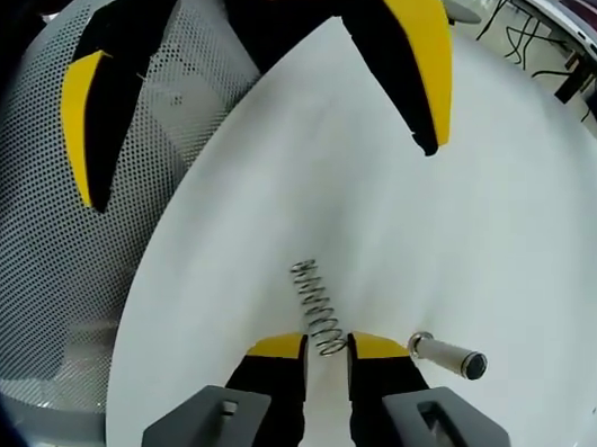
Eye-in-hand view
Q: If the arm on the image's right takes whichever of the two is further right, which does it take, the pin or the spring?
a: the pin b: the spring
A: a
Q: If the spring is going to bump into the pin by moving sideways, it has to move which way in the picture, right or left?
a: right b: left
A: a
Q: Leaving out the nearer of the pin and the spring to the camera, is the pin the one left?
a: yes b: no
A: b
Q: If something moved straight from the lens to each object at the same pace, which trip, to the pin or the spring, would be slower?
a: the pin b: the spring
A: b
